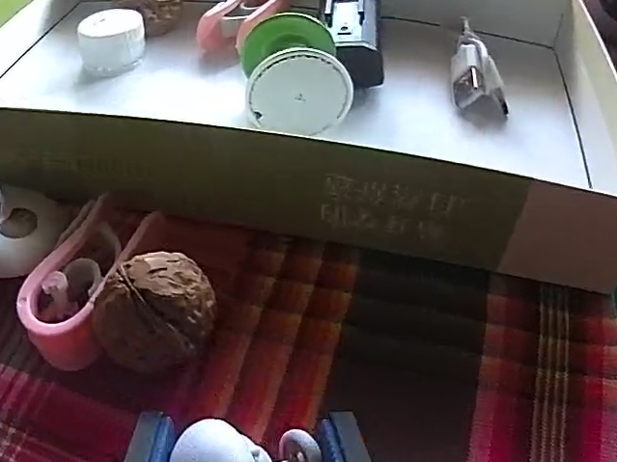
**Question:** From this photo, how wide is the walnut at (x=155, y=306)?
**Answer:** 28 millimeters

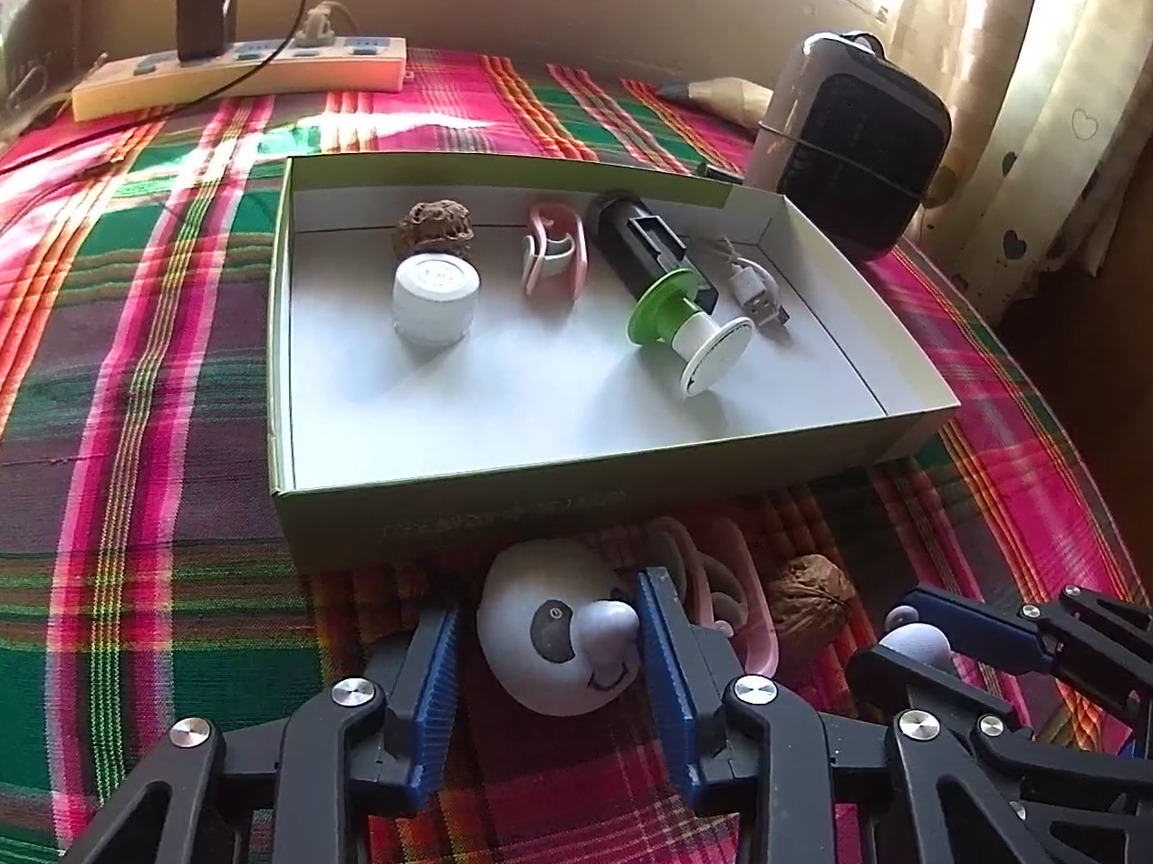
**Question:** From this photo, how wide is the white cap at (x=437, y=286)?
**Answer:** 26 millimeters

